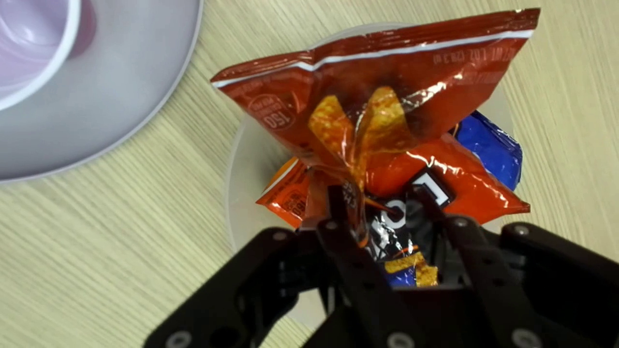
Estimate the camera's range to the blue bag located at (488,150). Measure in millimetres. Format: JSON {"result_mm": 235}
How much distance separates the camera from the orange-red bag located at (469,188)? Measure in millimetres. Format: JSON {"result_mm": 181}
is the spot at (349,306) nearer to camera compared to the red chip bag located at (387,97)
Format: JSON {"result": true}
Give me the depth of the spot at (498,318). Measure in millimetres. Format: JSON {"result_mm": 75}
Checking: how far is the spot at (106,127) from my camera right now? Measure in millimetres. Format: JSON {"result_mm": 234}
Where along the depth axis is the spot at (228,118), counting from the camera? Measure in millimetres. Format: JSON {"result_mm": 266}
